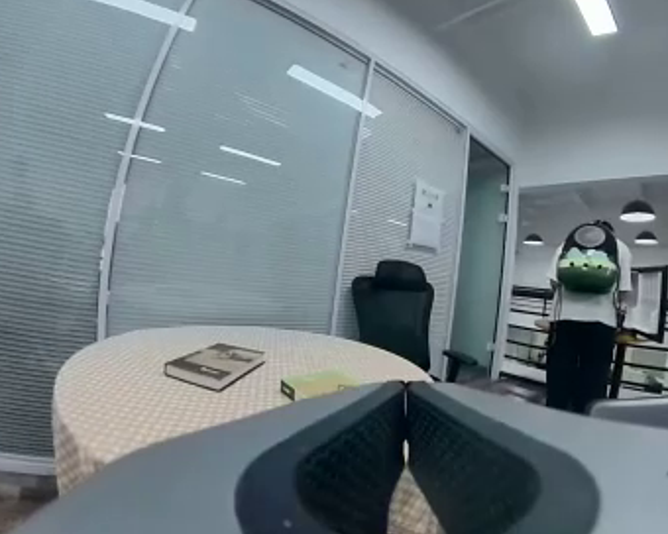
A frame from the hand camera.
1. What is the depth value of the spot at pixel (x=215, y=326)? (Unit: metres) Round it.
Close to 1.2 m.
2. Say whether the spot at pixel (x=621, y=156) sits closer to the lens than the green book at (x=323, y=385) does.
No
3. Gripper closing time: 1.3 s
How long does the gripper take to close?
The gripper takes 1.3 s to close.
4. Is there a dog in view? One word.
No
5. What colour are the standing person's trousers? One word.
Black
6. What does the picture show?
A gripper's view of an office with two books on a round table with a checked cloth, an empty chair by a glass partition, and a person with a backpack facing away.
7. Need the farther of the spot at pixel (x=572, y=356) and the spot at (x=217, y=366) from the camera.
the spot at pixel (x=572, y=356)
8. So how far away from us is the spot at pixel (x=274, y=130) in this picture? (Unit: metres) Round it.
1.4 m or so.
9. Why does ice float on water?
Ice floats because it is less dense than liquid water.
